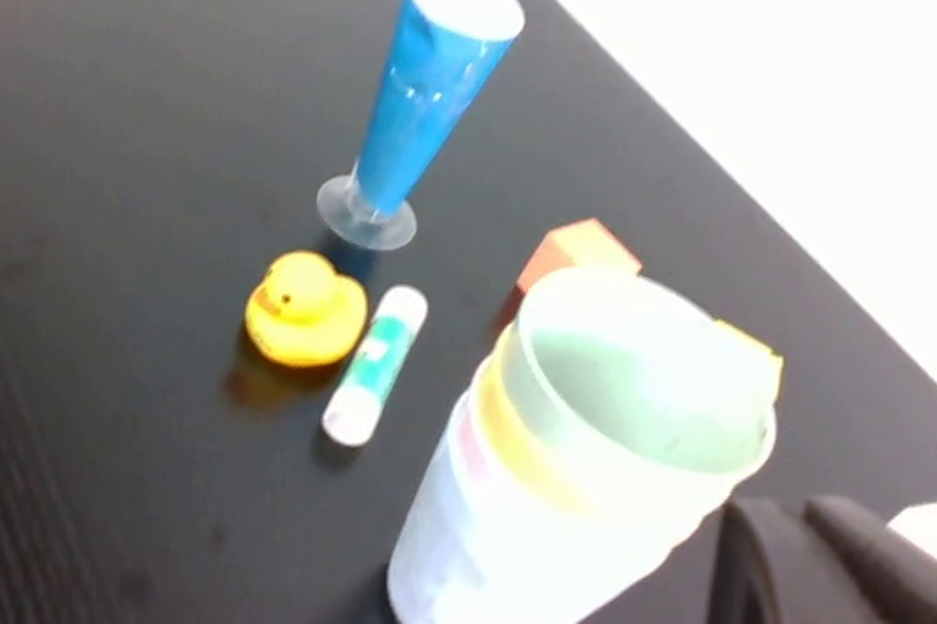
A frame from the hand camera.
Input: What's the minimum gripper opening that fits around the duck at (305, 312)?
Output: About 1.8 inches.
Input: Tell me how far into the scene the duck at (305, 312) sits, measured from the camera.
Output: Roughly 16.7 inches.
